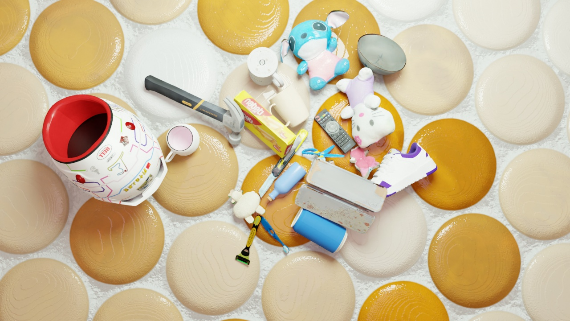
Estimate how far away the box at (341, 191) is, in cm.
109.3
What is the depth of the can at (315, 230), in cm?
114.5
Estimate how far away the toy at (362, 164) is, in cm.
117.4
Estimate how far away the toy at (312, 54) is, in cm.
115.9
